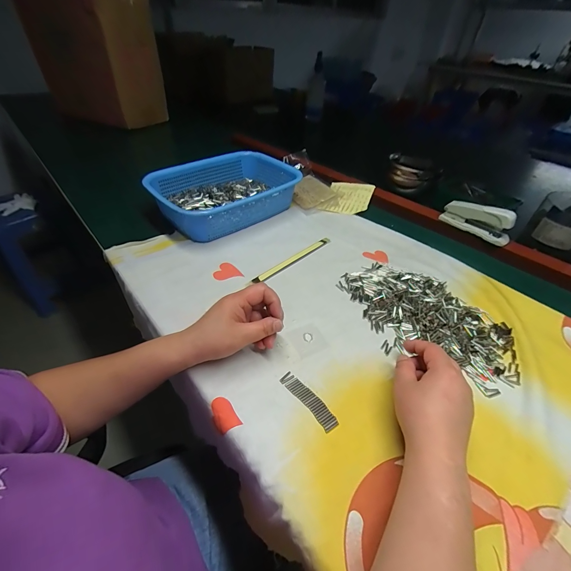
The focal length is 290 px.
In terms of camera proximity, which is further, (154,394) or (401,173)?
(154,394)

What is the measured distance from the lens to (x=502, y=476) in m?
0.278

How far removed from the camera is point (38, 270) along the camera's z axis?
4.919ft

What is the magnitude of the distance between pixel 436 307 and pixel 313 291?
18.0cm

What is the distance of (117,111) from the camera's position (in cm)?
133.1

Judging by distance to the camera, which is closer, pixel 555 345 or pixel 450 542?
pixel 450 542

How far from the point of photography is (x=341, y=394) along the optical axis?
334 mm

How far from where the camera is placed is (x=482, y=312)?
0.432 m

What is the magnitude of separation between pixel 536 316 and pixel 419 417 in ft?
1.004

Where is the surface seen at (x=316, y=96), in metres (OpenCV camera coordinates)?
(0.120, -0.729, 1.128)

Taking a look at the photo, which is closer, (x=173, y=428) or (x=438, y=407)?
(x=438, y=407)

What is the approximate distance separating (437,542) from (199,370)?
265 mm

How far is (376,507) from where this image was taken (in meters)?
0.259

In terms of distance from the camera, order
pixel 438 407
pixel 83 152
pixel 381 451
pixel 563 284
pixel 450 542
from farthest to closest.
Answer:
pixel 83 152, pixel 563 284, pixel 381 451, pixel 438 407, pixel 450 542

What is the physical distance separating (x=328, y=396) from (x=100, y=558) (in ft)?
0.754

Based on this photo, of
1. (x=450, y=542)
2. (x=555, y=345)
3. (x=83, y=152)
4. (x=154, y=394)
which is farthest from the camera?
(x=83, y=152)

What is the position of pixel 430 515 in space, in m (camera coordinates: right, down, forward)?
(0.104, 0.165, 0.210)

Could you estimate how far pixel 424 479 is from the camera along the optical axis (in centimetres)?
22.7

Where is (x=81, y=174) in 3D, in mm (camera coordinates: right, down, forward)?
(-1131, -612, 1620)

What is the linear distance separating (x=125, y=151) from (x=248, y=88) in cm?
70.2

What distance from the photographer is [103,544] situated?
0.705 feet

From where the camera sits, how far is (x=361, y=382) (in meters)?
0.346

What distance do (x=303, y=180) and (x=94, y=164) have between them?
142.3 centimetres
